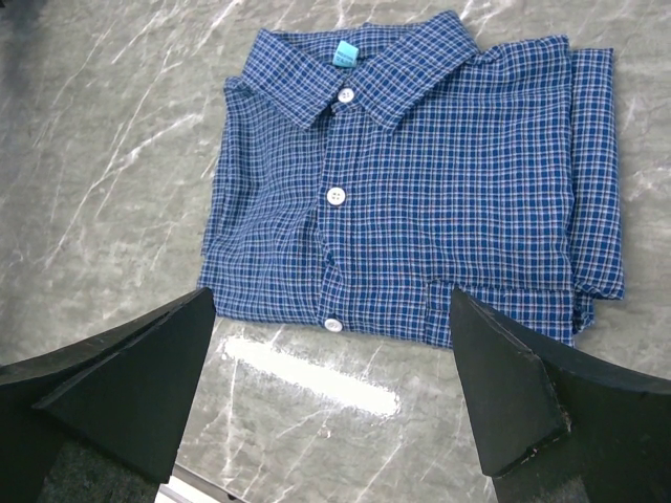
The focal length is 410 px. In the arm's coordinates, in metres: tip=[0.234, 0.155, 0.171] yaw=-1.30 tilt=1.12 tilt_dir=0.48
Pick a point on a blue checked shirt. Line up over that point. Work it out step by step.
Blue checked shirt: at (457, 167)
Where the gripper would land: (415, 315)
Error right in the image ≈ 0.031 m
Error up in the image ≈ 0.098 m
Image right, in the arm's axes = (cos(yaw), sin(yaw)) = (cos(-1.30), sin(-1.30)) = (0.267, -0.964)
Image up, in the arm's axes = (-sin(yaw), cos(yaw)) = (0.964, 0.267)
Move = error right × image right + error up × image up = 0.031 × (0.267, -0.964) + 0.098 × (0.964, 0.267) = (0.103, -0.004) m
Goal = tip + move = (0.234, 0.155) + (0.103, -0.004) = (0.337, 0.151) m
Distance to move = √(0.103² + (-0.004)²) = 0.103 m
Lined up before moving (within 0.02 m)? 0.103 ≥ 0.02, so no
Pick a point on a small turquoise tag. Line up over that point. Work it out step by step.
Small turquoise tag: at (346, 55)
Where the gripper would land: (415, 315)
Error right in the image ≈ -0.043 m
Error up in the image ≈ 0.195 m
Image right, in the arm's axes = (cos(yaw), sin(yaw)) = (cos(-1.30), sin(-1.30)) = (0.267, -0.964)
Image up, in the arm's axes = (-sin(yaw), cos(yaw)) = (0.964, 0.267)
Move = error right × image right + error up × image up = -0.043 × (0.267, -0.964) + 0.195 × (0.964, 0.267) = (0.176, 0.094) m
Goal = tip + move = (0.234, 0.155) + (0.176, 0.094) = (0.410, 0.249) m
Distance to move = √(0.176² + 0.094²) = 0.200 m
Lined up before moving (within 0.02 m)? 0.200 ≥ 0.02, so no
